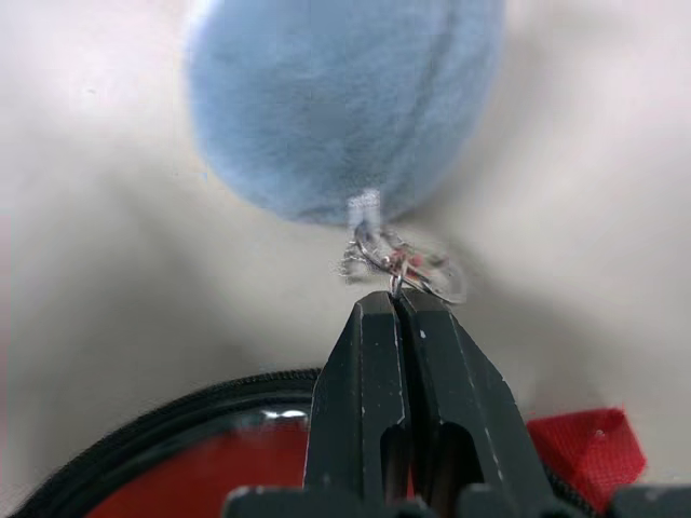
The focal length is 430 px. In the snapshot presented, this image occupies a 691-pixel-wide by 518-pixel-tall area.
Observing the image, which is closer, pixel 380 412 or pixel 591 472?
pixel 380 412

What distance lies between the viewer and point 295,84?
0.286 ft

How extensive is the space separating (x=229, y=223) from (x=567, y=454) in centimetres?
10.1

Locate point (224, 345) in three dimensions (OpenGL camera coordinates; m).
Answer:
(-0.032, -0.024, -0.118)

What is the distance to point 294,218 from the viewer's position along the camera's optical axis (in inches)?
4.42

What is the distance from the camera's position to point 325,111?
0.088m

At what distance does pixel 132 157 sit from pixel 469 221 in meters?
0.106

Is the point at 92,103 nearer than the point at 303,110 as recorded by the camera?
No

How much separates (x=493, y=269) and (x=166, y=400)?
96 mm

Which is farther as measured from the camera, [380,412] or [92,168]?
[92,168]

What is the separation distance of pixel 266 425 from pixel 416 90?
0.268 ft

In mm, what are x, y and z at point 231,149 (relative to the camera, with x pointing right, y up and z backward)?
(-27, 27, -106)

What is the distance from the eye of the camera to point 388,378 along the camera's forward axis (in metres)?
0.066

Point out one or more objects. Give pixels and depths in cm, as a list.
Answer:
- ball (340, 103): 8.5 cm

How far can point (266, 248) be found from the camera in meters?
0.117

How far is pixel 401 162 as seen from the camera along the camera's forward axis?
0.307 ft

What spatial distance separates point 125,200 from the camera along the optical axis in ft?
0.433

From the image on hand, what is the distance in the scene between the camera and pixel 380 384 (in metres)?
0.065
